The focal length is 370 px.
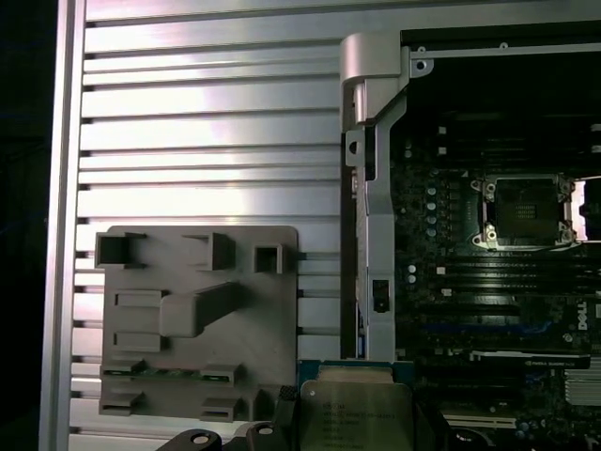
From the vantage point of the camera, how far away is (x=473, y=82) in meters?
0.265

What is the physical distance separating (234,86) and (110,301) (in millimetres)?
273

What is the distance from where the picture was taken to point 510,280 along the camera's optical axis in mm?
350

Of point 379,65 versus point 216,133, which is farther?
point 216,133

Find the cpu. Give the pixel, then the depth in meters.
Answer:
(356, 413), 0.138 meters

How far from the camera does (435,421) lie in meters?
0.123

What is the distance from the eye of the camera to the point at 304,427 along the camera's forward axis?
0.450 ft

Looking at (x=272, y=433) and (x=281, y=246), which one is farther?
(x=281, y=246)

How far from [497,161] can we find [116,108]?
1.380ft

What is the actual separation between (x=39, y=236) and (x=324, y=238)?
1320mm

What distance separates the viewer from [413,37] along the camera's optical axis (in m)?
0.229

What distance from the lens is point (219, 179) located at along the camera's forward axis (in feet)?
1.362

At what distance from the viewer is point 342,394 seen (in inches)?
5.58

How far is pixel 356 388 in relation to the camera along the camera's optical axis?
0.142m

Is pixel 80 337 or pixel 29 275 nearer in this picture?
pixel 80 337

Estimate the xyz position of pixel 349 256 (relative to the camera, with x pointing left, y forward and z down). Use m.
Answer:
(-0.050, 0.375, 0.026)

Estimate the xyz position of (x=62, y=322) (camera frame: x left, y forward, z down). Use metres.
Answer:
(0.273, 0.423, 0.105)

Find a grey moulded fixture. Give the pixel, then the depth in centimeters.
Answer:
(197, 318), 26.4 centimeters

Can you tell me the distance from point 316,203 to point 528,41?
23.0 centimetres
